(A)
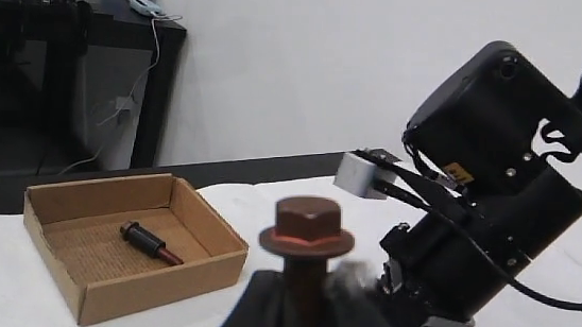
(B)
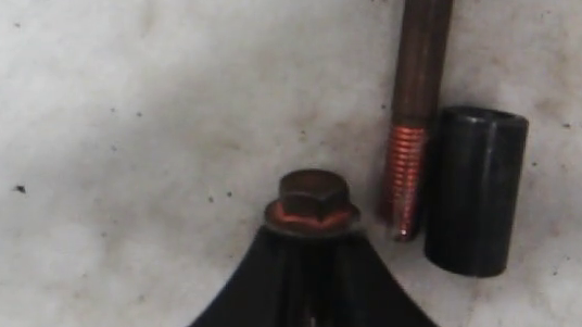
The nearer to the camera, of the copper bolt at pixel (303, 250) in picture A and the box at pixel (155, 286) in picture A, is the copper bolt.
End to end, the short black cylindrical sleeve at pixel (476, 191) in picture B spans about 36 mm.
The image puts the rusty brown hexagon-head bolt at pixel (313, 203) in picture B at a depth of 110 mm.
